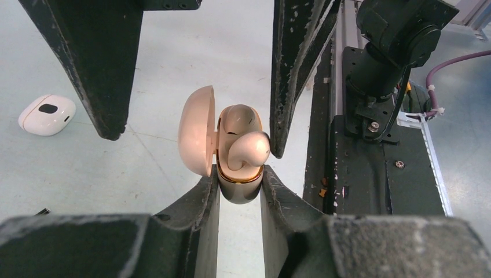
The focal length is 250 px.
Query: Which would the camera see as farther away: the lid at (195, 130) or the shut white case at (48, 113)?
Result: I think the shut white case.
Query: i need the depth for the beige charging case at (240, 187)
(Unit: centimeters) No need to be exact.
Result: Close to 11 cm.
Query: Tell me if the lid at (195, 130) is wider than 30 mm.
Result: no
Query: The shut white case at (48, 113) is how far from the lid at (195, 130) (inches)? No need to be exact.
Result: It's about 10 in.
